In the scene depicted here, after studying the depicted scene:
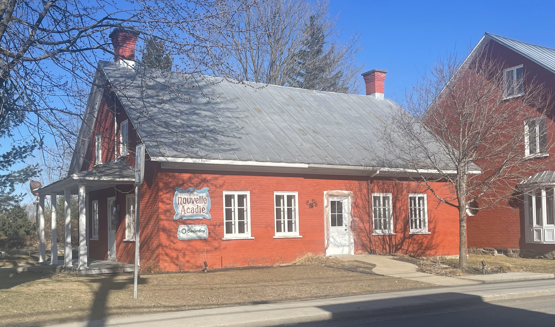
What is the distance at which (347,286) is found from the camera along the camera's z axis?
11.5 meters

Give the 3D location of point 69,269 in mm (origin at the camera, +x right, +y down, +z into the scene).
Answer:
(-5835, 2953, 14094)

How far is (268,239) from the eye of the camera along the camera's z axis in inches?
626

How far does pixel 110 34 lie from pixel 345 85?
883 inches

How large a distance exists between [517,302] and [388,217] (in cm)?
889

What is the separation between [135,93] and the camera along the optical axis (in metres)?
16.3

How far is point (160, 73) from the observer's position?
10203 mm

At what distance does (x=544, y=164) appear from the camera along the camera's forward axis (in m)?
18.4

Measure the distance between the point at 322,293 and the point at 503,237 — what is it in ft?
44.8

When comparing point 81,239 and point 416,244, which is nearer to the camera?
point 81,239

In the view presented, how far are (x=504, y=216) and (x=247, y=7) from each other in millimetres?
16338

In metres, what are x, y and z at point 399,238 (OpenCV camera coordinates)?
(4.57, 2.79, 18.84)

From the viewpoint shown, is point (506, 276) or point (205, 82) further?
point (205, 82)

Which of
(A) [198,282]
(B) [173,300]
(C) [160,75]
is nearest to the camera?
(B) [173,300]

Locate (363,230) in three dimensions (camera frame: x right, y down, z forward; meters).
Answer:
(3.07, 2.38, 18.00)

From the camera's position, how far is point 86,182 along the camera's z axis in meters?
13.8

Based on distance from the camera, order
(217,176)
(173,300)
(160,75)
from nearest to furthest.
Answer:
(173,300)
(217,176)
(160,75)

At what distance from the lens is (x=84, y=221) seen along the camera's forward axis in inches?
544

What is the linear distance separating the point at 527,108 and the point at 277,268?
41.3 feet

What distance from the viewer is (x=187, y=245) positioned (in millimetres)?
14469

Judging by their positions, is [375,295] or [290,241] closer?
[375,295]

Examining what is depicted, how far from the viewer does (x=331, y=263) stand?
15.5 meters

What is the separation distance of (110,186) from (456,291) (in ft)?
33.9
